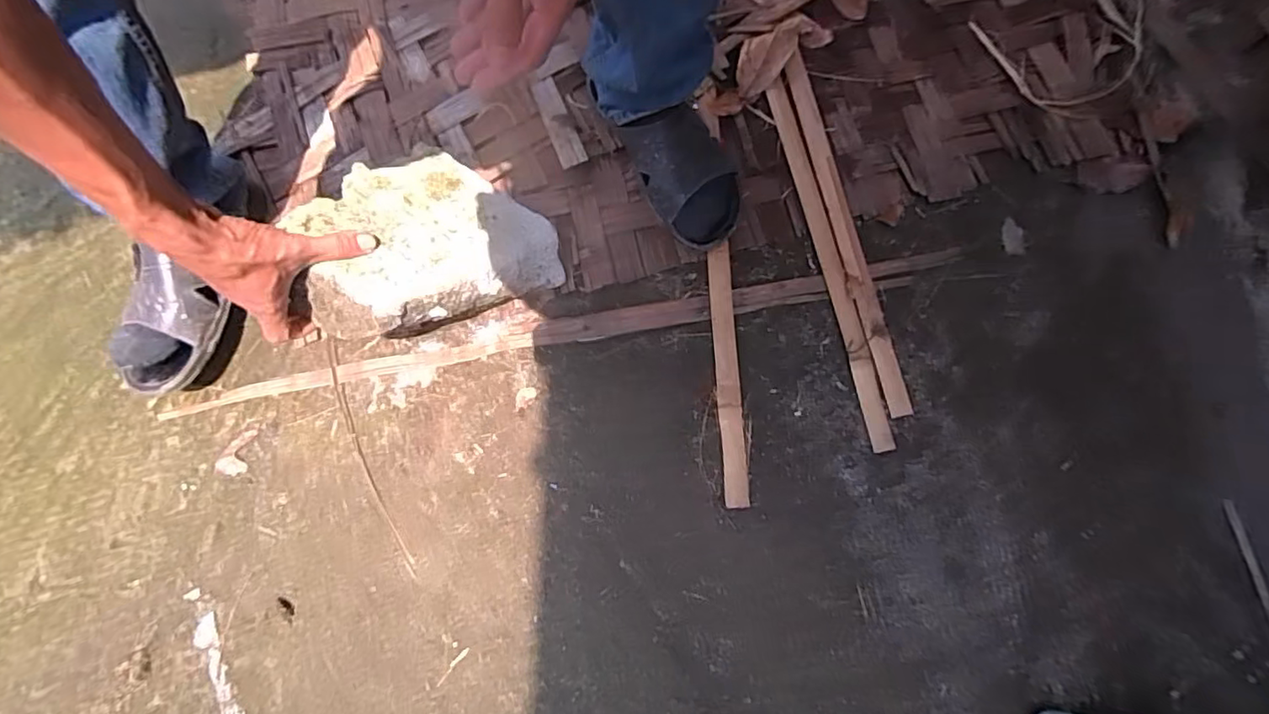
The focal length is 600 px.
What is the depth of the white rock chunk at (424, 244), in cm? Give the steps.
Edge pixels: (308, 302), (553, 224)
True size ~ 25.0 cm
Size in pixels = sqrt((553 - 308)**2 + (302 - 224)**2) = 257 px
Distance from the camera = focal length * true size / size in pixels = 600 * 25.0 / 257 = 58.4 cm
